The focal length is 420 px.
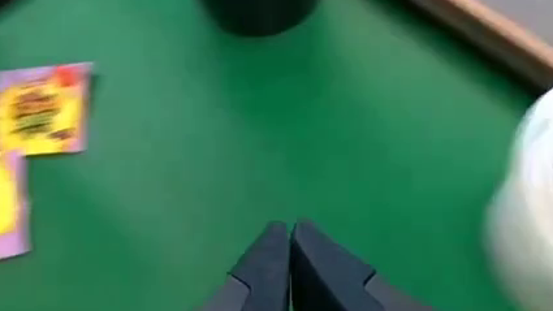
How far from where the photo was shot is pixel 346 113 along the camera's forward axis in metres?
0.313

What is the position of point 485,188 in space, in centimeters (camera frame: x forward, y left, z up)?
(28.4, -13.6, -2.1)

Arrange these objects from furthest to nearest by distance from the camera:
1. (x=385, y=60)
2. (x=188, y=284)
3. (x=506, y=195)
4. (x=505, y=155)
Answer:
(x=385, y=60)
(x=505, y=155)
(x=188, y=284)
(x=506, y=195)

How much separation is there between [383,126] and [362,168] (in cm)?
3.6

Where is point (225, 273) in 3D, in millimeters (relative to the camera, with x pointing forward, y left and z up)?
(272, 33, -77)

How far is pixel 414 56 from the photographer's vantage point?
32.8 centimetres

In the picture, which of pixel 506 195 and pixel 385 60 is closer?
pixel 506 195

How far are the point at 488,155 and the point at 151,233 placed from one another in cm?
23.5

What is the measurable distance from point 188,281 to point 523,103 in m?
0.261

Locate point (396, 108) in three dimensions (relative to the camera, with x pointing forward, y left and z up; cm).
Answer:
(31.2, -8.6, 3.4)

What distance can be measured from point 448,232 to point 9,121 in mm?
333

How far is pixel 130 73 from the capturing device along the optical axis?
13.43 inches

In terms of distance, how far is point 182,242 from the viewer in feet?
0.924

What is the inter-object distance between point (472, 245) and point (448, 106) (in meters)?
0.100

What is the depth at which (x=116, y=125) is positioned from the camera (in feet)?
1.056

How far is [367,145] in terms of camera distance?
0.990ft

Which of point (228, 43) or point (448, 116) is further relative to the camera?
point (228, 43)

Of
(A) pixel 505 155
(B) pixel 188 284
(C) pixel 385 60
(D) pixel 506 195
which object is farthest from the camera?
(C) pixel 385 60

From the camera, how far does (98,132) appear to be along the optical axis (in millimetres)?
321

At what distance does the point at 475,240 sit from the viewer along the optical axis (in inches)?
10.67

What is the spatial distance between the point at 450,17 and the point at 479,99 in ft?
0.216

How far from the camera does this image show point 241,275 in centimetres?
7.2
